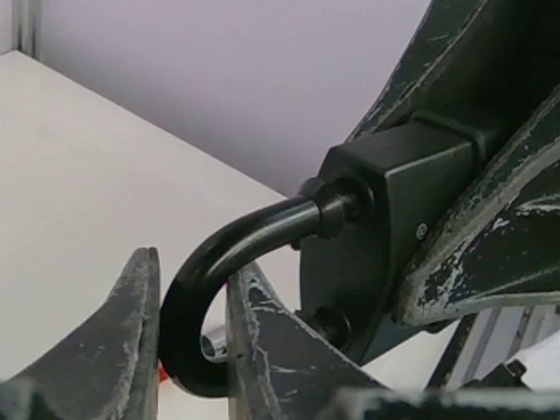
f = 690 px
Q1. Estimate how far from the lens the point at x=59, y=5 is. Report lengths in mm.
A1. 930

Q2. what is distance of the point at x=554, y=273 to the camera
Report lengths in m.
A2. 0.173

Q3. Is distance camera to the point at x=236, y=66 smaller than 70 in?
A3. yes

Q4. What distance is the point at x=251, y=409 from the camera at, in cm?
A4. 7.3

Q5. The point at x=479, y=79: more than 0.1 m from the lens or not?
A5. yes

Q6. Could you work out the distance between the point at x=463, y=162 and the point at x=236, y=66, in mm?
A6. 722

